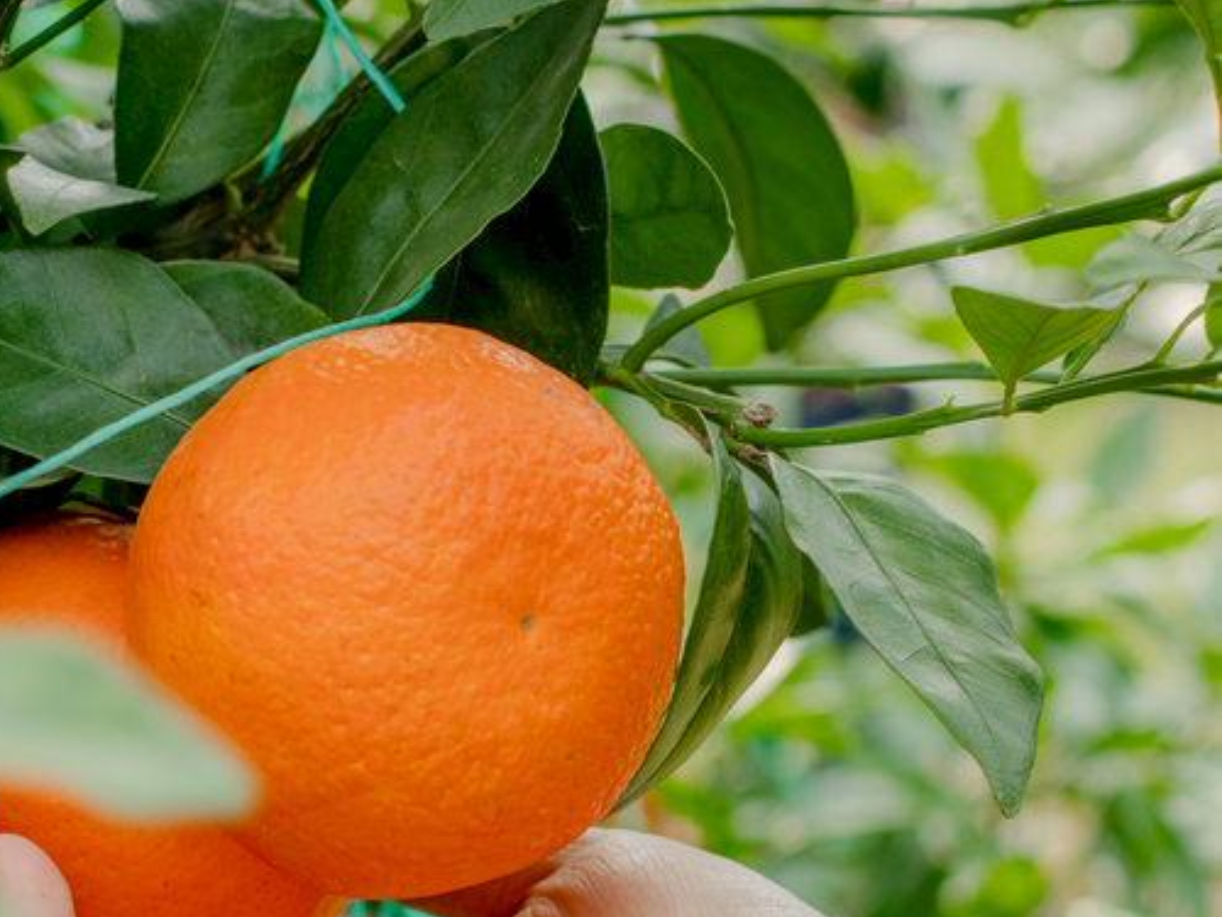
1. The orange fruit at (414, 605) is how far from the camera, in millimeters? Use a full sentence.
In camera coordinates, the orange fruit at (414, 605) has a depth of 310 millimeters.
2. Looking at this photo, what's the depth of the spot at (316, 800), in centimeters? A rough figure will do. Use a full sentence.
Measured from the camera, the spot at (316, 800) is 32 centimeters away.
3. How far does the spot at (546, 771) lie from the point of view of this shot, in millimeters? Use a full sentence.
Along the camera's viewing axis, the spot at (546, 771) is 318 millimeters out.
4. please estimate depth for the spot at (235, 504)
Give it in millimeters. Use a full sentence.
The spot at (235, 504) appears at a camera distance of 314 millimeters.
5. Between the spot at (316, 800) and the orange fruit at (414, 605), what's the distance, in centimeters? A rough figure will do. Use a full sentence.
Going straight from the spot at (316, 800) to the orange fruit at (414, 605) covers 3 centimeters.
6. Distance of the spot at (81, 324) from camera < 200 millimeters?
No
